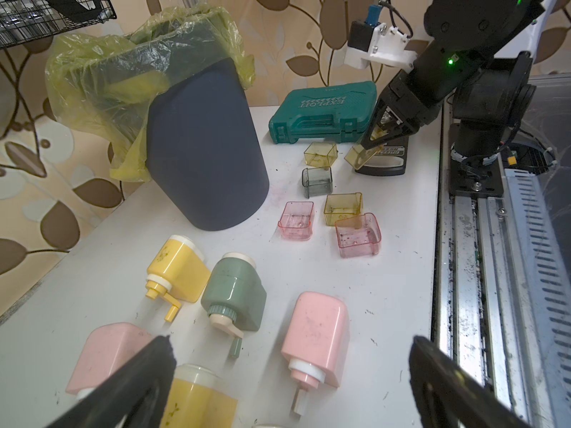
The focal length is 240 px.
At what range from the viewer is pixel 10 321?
44.5 centimetres

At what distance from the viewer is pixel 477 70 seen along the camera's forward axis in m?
0.258

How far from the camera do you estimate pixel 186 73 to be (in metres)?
0.285

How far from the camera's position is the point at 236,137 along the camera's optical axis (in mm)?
382

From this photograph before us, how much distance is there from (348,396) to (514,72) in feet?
1.300

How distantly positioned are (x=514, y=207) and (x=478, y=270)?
0.393 feet

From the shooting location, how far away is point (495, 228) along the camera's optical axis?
32.7 cm

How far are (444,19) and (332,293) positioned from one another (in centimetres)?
29.8

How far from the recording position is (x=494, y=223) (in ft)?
1.088

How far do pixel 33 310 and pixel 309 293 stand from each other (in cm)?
53.5

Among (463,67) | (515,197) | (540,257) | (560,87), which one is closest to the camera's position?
(463,67)

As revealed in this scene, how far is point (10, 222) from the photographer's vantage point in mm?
479

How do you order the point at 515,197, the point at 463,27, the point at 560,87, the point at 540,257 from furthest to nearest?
the point at 560,87 > the point at 515,197 > the point at 540,257 > the point at 463,27

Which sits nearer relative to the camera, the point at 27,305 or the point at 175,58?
the point at 175,58

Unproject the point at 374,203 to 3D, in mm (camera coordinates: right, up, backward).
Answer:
(157, 18, -415)

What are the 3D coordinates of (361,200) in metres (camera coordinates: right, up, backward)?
(0.126, 0.021, -0.393)

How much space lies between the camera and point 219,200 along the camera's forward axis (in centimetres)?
41.4

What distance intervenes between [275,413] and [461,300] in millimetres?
247

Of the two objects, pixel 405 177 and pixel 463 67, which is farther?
pixel 405 177

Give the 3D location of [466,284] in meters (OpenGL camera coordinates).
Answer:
(0.227, -0.082, -0.292)

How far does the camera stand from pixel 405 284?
1.021 ft

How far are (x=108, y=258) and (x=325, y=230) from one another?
44.0cm

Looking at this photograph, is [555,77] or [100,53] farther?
[555,77]
